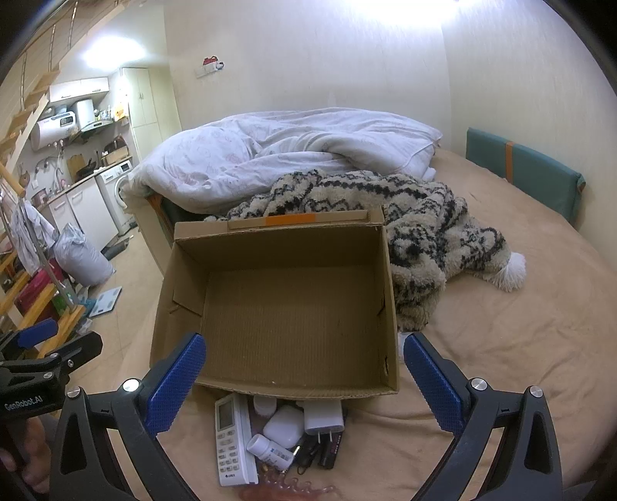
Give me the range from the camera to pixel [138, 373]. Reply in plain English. Seen from the camera, pixel [138, 373] lies at a depth of 307 mm.
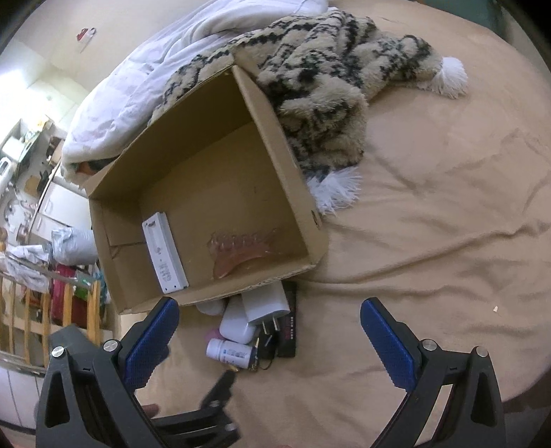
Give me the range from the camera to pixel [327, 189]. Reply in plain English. Seen from the camera, pixel [327, 189] lies at a depth of 243 mm.
